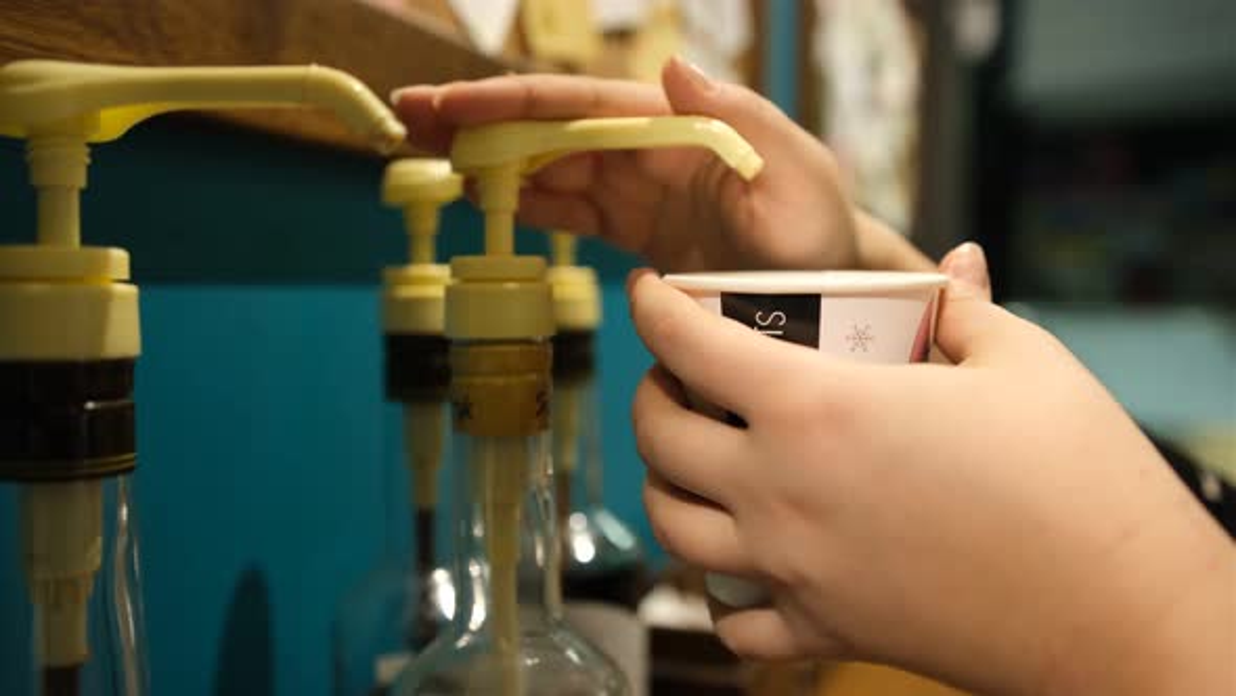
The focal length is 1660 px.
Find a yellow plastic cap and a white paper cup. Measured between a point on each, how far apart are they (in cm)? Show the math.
Yellow plastic cap: pixel (499, 298), depth ≈ 56.0 cm
White paper cup: pixel (820, 325), depth ≈ 52.4 cm
Gap across the image ≈ 10.4 cm
Depth gap = 56.0 − 52.4 = 3.6 cm
Total distance = √(gap across the image² + depth gap²) = √(10.4² + 3.6²) = 11.0 cm
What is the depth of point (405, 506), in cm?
70.3
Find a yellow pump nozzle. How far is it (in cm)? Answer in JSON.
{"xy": [420, 305], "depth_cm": 65.9}
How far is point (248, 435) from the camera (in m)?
0.689
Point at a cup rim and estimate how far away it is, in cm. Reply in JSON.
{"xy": [807, 281], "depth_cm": 52.1}
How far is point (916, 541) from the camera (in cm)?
50.6
